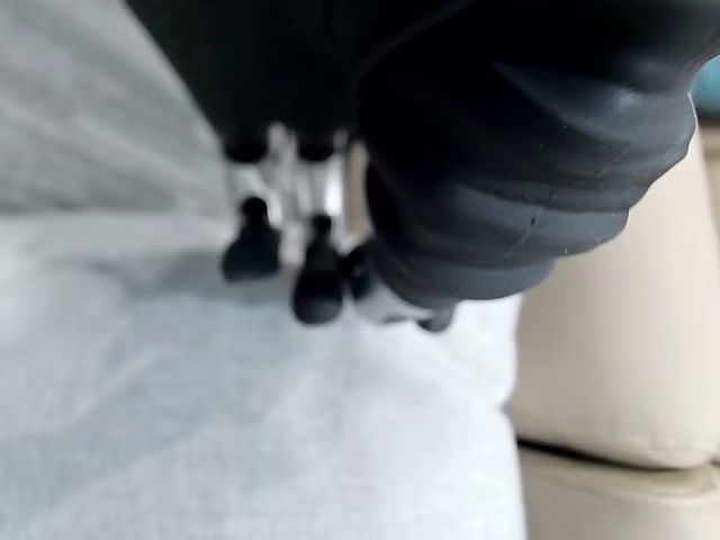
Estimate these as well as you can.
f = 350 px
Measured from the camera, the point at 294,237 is 6 in away.
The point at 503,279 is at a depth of 3 in.
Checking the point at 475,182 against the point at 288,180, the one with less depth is the point at 475,182.
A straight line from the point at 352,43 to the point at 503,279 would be 2 in long.
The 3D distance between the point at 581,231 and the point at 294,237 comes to 5 in.
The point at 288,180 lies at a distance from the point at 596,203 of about 4 in.
